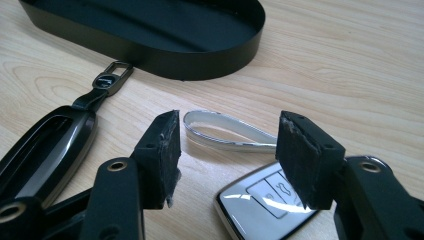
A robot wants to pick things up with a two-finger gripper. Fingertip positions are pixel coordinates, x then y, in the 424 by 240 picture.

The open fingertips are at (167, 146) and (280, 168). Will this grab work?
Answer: No

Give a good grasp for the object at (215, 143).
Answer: [[195, 171], [224, 96]]

